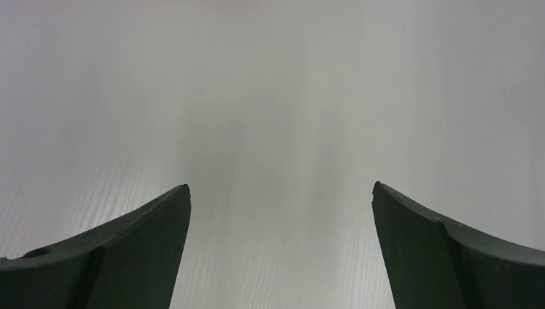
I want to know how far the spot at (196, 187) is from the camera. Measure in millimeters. Approximately 280 millimeters.
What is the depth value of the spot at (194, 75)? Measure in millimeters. Approximately 297 millimeters.
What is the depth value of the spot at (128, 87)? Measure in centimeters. Approximately 27.9 centimeters.
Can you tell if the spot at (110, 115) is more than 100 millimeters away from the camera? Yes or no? Yes.
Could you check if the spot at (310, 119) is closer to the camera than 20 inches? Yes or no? Yes.
